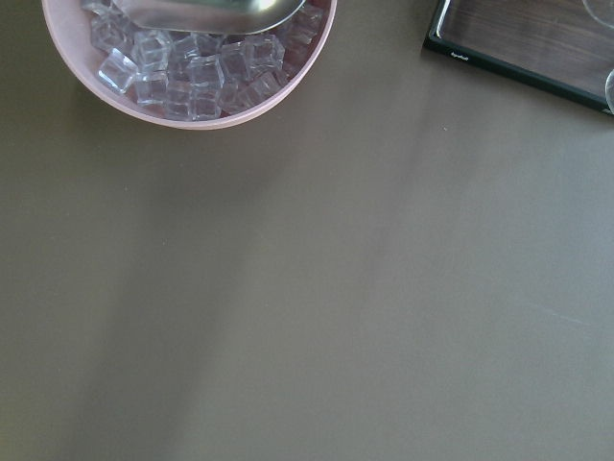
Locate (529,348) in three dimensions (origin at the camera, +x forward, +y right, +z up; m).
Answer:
(0.389, 0.194, -0.105)

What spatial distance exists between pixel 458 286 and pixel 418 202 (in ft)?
0.268

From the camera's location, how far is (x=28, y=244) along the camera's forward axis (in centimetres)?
38.0

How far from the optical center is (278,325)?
0.384m

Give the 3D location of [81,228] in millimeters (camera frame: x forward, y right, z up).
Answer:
(382, -196, 1)

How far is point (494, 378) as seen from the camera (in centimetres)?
38.7

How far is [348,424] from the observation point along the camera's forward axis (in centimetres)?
38.2

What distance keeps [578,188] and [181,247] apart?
0.356 metres

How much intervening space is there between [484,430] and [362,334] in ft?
0.445

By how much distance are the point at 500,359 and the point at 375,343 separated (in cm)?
11.1

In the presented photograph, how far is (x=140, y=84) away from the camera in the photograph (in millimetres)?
332

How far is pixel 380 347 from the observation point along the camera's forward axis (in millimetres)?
386

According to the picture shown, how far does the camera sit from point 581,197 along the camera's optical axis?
0.396m

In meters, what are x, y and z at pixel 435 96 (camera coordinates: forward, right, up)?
(0.396, 0.113, 0.118)

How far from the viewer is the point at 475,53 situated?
15.21 inches

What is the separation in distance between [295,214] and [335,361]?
0.132 metres

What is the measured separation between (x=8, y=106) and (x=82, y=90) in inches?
2.56

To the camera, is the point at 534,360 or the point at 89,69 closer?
the point at 89,69

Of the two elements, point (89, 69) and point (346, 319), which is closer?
point (89, 69)

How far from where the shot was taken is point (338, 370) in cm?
38.4
